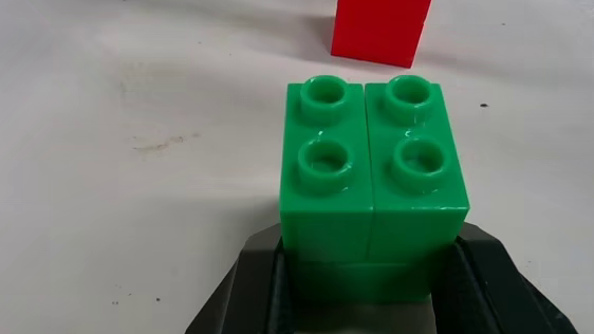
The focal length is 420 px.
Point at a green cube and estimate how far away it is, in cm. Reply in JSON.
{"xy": [377, 183], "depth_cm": 7.6}
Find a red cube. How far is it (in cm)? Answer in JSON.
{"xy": [385, 11], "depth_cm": 14.2}
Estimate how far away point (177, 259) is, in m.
0.10
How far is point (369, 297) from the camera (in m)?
0.10
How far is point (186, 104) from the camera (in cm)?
13.3
